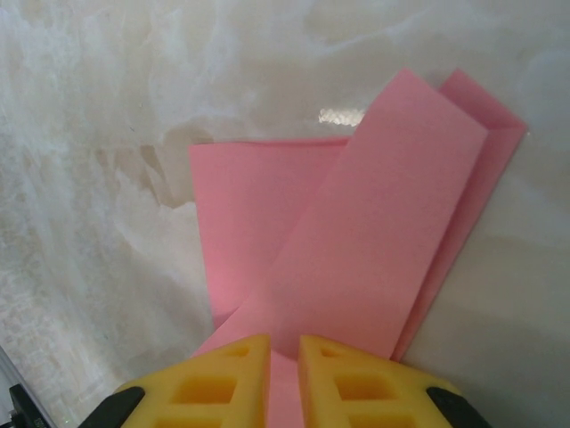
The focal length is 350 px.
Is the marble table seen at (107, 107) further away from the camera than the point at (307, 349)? Yes.
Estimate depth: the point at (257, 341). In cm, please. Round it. 8 cm, roughly.
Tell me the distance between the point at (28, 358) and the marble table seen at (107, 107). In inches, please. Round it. Estimated: 13 in.
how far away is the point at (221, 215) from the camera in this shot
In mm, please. It's about 100 mm away.
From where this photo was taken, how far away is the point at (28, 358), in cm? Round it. Somewhere near 33 cm.
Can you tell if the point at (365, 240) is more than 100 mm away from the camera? No.
